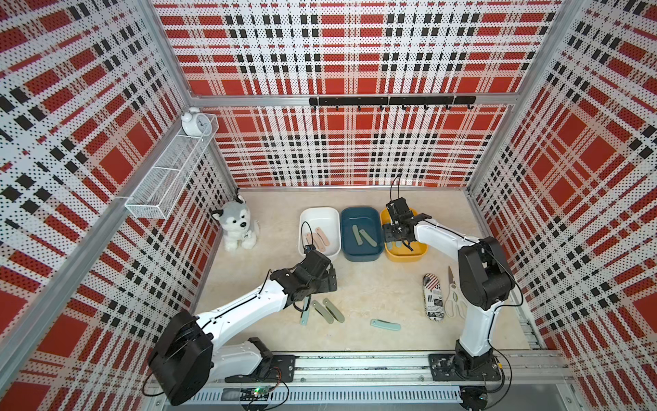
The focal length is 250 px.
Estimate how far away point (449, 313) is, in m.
0.852
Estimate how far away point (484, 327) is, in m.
0.579
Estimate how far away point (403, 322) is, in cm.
83.8
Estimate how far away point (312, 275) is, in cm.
64.2
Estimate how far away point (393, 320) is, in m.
0.845
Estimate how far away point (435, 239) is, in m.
0.634
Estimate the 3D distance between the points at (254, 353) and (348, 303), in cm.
35.4
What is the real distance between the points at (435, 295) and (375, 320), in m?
0.226
